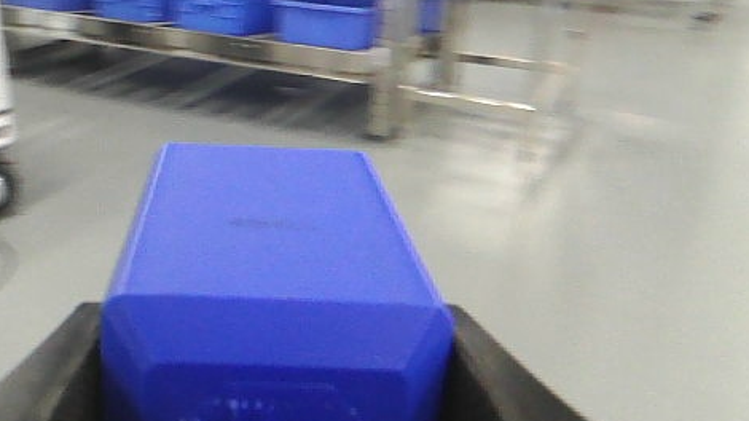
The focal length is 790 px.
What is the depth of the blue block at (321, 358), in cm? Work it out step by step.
Actual size ≈ 4.8 cm
Endpoints: (102, 358), (448, 358)
Apparent size = 448 - 102 = 346 px
Distance from the camera = focal length · actual size / apparent size = 790 · 4.8 / 346 = 11.0 cm
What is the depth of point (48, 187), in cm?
265.9
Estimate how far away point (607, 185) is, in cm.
256.5
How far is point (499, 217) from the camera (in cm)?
236.8
